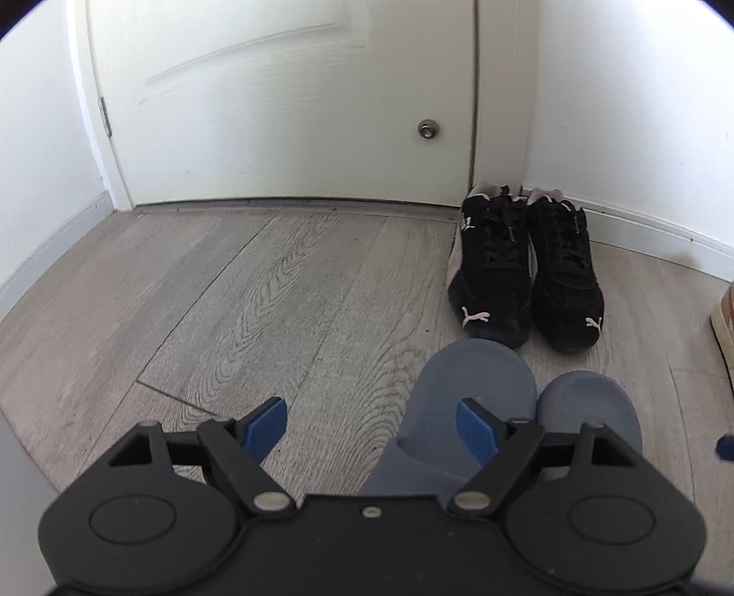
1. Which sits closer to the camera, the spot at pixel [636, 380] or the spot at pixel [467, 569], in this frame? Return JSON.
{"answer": "spot at pixel [467, 569]"}
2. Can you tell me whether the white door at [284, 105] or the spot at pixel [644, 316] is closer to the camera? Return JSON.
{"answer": "spot at pixel [644, 316]"}
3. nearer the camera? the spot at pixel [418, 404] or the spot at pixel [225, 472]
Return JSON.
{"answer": "spot at pixel [225, 472]"}
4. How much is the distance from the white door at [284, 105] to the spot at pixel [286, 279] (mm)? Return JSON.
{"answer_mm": 275}
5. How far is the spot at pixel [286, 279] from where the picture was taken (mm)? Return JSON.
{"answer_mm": 405}
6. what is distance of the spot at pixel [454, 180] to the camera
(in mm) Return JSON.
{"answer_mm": 448}
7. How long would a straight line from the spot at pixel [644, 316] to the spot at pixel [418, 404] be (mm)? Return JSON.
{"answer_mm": 312}
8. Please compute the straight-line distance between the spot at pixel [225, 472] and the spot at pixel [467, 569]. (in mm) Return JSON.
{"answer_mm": 53}
